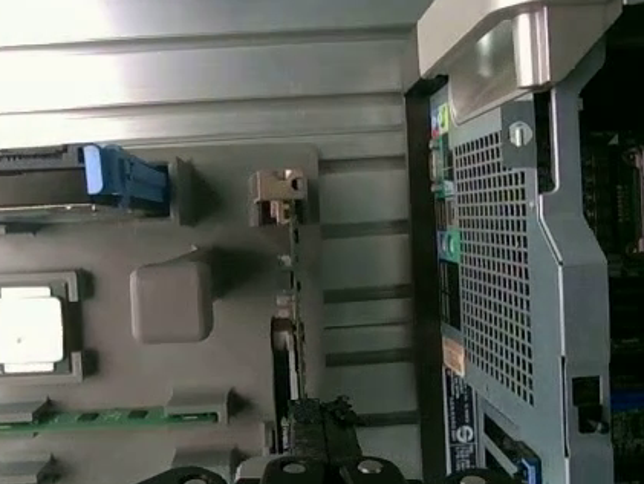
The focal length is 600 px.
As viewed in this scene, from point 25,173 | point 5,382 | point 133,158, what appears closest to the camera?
point 25,173

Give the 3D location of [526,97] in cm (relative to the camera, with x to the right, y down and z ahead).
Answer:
(7.6, -5.3, 22.5)

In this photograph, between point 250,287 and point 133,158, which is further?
point 250,287

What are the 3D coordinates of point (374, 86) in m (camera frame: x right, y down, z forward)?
(0.032, -0.096, 0.372)

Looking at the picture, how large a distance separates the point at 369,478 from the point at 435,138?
27.0cm

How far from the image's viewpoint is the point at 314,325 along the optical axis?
370 millimetres

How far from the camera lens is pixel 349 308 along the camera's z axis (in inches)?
14.80

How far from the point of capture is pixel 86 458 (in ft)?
1.178

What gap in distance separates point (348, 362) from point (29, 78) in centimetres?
26.1

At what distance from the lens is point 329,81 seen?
369 mm

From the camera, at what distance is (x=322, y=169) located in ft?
1.220

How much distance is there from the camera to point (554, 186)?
22.5 cm

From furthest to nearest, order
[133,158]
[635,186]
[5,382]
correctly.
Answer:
[635,186] > [5,382] > [133,158]

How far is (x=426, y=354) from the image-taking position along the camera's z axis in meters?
0.364

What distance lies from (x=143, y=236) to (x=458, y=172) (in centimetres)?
18.5

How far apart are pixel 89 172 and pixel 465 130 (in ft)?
0.599

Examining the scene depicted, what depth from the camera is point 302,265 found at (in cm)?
36.6

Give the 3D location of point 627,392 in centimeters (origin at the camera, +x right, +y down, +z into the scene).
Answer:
(18.3, 9.0, 36.7)

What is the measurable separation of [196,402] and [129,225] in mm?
111

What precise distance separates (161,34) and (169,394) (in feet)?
0.719

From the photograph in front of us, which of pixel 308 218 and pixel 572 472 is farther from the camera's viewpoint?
pixel 308 218

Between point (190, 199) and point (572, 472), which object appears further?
point (190, 199)

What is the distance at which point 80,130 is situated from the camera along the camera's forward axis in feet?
1.179
